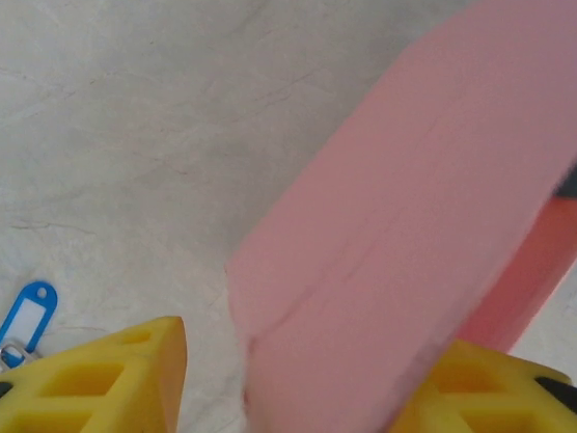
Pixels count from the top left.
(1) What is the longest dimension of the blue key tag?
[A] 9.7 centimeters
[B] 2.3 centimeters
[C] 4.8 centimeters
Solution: C
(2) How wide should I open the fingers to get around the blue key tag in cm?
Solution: 2.3 centimeters
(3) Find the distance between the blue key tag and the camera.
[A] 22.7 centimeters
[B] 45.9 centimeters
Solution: A
